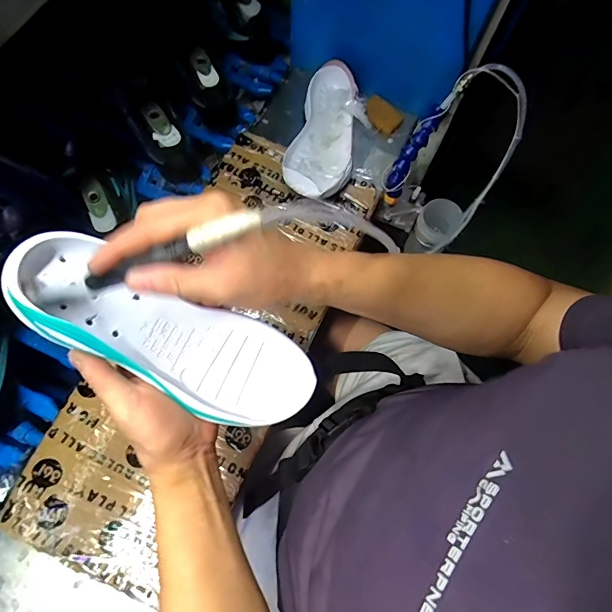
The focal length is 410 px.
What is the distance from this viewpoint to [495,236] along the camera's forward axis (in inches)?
43.22

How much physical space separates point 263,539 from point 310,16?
0.751 metres

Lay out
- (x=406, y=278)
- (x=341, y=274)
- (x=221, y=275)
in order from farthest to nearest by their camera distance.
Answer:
(x=406, y=278) → (x=341, y=274) → (x=221, y=275)

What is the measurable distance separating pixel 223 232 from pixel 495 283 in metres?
0.232

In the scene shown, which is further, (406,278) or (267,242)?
(406,278)

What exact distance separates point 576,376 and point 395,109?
0.621m

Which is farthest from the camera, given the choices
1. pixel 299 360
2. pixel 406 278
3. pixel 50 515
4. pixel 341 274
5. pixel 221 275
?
pixel 50 515

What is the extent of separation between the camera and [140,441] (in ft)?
1.019

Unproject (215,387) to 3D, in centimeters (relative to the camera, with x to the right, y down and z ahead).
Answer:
(-7.7, 7.0, 35.0)

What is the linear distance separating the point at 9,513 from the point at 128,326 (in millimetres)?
318

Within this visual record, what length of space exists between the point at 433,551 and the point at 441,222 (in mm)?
635

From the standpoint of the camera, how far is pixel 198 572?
306 millimetres

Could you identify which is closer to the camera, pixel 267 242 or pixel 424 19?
pixel 267 242

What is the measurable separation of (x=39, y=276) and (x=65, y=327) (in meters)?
0.047

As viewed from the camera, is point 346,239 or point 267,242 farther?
point 346,239

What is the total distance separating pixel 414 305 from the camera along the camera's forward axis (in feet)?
1.091

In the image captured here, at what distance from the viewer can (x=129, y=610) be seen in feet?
1.440

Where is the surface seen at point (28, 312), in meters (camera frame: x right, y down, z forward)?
(-0.189, 0.005, 0.284)

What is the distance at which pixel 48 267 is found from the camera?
30.6 cm

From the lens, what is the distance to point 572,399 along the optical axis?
205mm

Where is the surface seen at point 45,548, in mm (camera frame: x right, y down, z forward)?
(-285, 265, 449)

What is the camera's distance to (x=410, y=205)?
70.5 centimetres

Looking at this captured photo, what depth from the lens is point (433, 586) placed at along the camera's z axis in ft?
0.586
